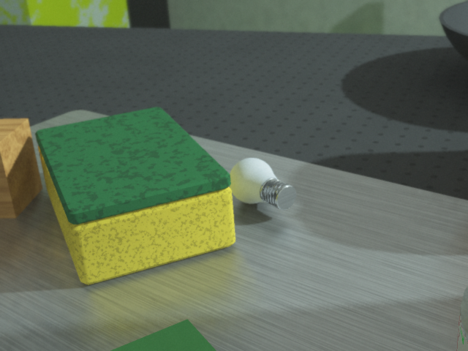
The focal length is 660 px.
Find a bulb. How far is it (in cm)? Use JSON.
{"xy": [260, 184], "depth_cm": 30.0}
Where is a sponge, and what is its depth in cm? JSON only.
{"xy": [134, 193], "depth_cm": 25.7}
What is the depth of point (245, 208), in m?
0.312
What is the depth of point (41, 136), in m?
0.323
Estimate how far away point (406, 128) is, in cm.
39.7
